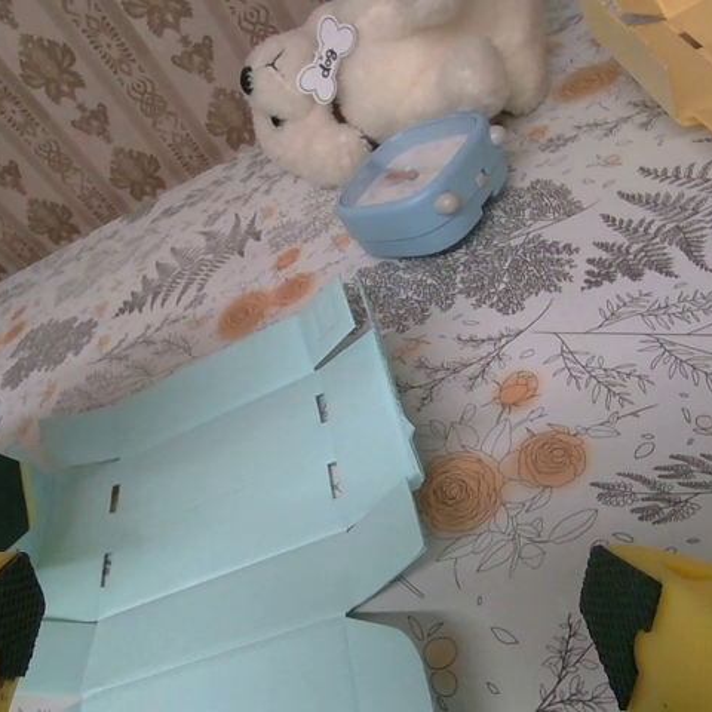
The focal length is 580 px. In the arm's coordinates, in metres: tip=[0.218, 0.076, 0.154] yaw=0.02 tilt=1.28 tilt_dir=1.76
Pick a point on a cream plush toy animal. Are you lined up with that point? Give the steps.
Cream plush toy animal: at (435, 52)
Where the gripper would land if lowered vertically: below the picture
Error right in the picture ≈ 0.062 m
Error up in the picture ≈ 0.347 m
Picture right, in the arm's axes = (cos(yaw), sin(yaw)) = (cos(0.02), sin(0.02)) = (1.000, 0.020)
Picture up, in the arm's axes = (-sin(yaw), cos(yaw)) = (-0.020, 1.000)
Move = error right × picture right + error up × picture up = 0.062 × (1.000, 0.020) + 0.347 × (-0.020, 1.000) = (0.055, 0.348) m
Target = tip + move = (0.218, 0.076) + (0.055, 0.348) = (0.273, 0.424) m
Distance to move = √(0.055² + 0.348²) = 0.352 m
Lined up (within 0.02 m)? 0.352 ≥ 0.02, so no
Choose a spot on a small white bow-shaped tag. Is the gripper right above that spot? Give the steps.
Small white bow-shaped tag: at (328, 60)
Where the gripper would land if lowered vertically: below the picture
Error right in the picture ≈ -0.002 m
Error up in the picture ≈ 0.383 m
Picture right, in the arm's axes = (cos(yaw), sin(yaw)) = (cos(0.02), sin(0.02)) = (1.000, 0.020)
Picture up, in the arm's axes = (-sin(yaw), cos(yaw)) = (-0.020, 1.000)
Move = error right × picture right + error up × picture up = -0.002 × (1.000, 0.020) + 0.383 × (-0.020, 1.000) = (-0.010, 0.383) m
Target = tip + move = (0.218, 0.076) + (-0.010, 0.383) = (0.208, 0.459) m
Distance to move = √((-0.010)² + 0.383²) = 0.383 m
Lined up (within 0.02 m)? 0.383 ≥ 0.02, so no
